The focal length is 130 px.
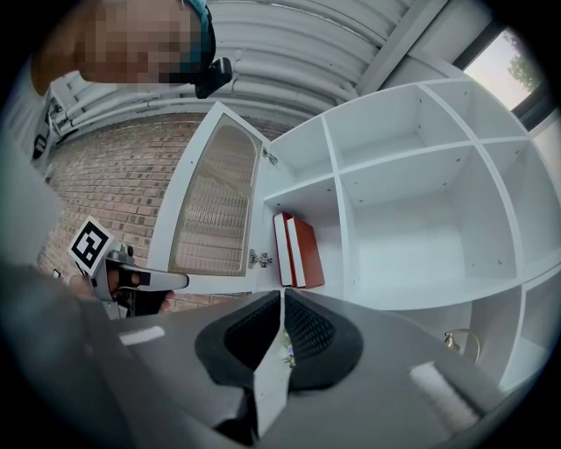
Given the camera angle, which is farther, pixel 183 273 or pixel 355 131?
pixel 355 131

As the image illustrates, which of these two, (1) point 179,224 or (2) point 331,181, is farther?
(2) point 331,181

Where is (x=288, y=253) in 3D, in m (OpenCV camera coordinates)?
(0.029, 0.101, 0.439)

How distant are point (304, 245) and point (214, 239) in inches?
11.66

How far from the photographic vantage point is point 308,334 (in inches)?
2.74

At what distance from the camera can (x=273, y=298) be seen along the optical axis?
98 mm

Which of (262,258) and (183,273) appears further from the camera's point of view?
(262,258)

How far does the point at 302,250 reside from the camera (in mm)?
441

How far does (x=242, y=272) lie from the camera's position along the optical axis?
372 mm

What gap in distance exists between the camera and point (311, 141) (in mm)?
550

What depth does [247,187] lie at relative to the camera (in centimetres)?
44.8

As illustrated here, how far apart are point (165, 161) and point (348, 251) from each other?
3.724ft

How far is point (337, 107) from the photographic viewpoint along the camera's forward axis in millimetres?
386

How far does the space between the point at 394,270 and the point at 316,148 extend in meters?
0.610

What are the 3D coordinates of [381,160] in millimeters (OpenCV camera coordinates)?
(245, -153, 257)

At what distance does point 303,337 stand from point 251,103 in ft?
4.400

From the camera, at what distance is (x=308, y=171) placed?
2.264 ft

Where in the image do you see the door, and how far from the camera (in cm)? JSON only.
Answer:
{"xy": [214, 205], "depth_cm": 34.6}
